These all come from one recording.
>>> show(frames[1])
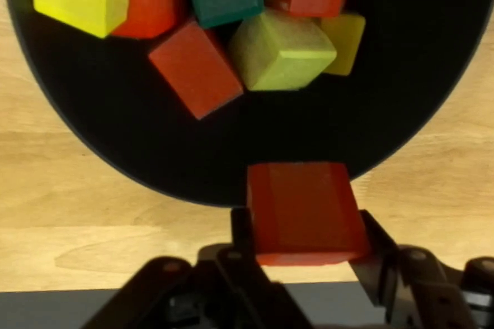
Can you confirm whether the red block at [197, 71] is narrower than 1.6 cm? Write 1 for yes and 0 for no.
0
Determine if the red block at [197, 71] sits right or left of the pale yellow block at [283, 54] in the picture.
Left
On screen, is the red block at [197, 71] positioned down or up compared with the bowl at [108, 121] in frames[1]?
Up
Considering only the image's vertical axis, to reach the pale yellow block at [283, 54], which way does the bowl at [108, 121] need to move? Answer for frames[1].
Up
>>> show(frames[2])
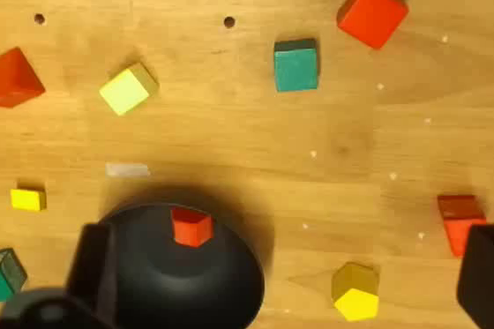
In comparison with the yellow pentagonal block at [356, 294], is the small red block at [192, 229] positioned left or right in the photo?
Left
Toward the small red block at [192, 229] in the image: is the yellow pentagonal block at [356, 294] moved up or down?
Up
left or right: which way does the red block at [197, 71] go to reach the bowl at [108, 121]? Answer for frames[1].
Left
